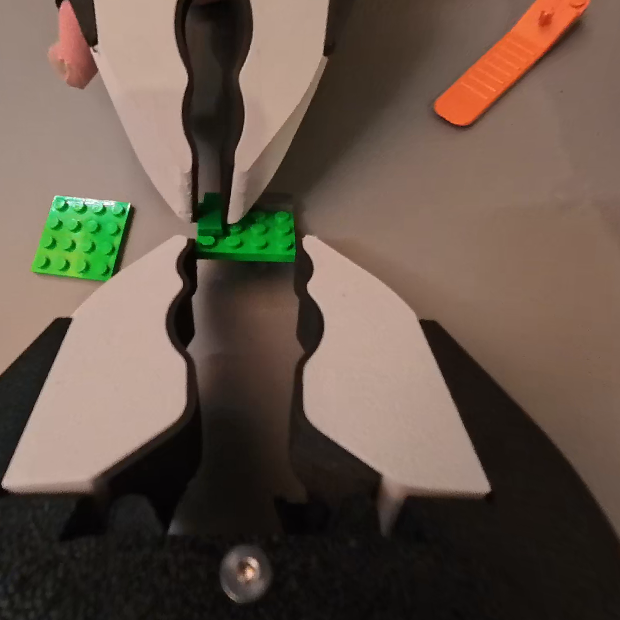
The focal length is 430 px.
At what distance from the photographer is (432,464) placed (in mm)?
72

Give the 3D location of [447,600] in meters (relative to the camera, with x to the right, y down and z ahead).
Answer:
(0.014, 0.031, 0.054)

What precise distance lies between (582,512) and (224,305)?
0.11 m

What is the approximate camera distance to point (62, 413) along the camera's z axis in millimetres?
68

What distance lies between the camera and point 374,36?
181 mm

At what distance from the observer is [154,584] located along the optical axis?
49 millimetres

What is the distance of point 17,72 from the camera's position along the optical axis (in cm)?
17.1

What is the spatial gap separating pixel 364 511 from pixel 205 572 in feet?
0.07

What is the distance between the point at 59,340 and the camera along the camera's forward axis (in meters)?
0.08

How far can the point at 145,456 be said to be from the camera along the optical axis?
65 mm

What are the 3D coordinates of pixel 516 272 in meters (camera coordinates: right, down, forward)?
(0.065, -0.014, 0.157)

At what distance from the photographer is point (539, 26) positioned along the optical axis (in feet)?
0.57

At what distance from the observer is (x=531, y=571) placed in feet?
0.20

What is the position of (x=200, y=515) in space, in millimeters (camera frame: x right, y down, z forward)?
(-35, 61, 132)
